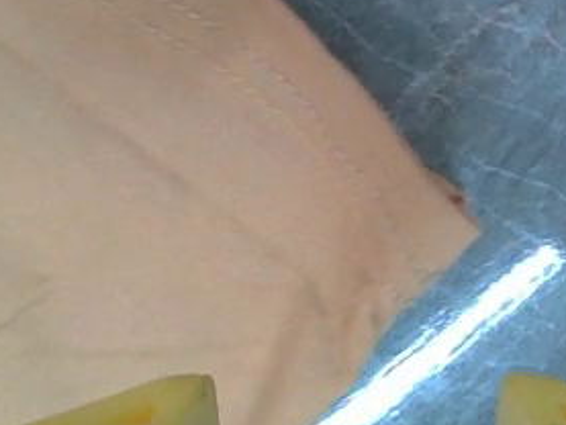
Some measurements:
- Does the point at (164,358) lie farther from the camera than the point at (446,123)?
= yes
- Could you estimate how far the point at (280,223) is from the camera? Measure in centimeters. Digits only.
= 15.0
- Is the point at (92,246) more distant from the camera than 22cm?
= no
- The point at (231,66) from the point at (401,97), distance? Measure in centimeters. Digits only.
= 3.0
- depth from camera for the point at (231,66)
Measure in centimeters. Digits only.
= 13.9
